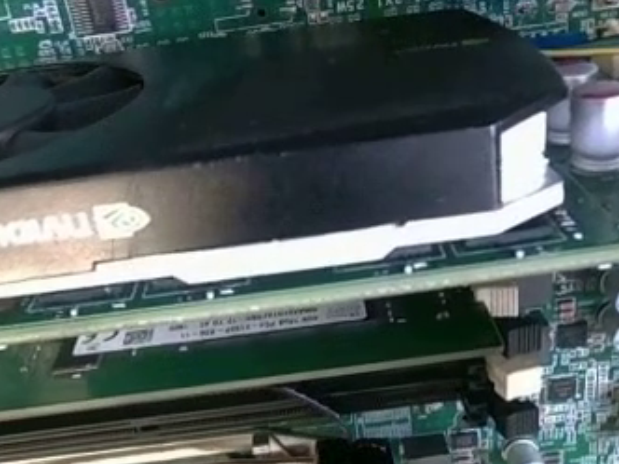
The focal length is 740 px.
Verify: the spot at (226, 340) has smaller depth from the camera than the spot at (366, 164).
No

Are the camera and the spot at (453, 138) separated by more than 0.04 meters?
Yes

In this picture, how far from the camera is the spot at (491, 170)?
0.065 meters

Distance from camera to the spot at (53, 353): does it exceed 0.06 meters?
Yes

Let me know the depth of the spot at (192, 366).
0.125 meters

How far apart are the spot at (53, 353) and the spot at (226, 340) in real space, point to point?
0.033 meters

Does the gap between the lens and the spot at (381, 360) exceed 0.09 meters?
Yes

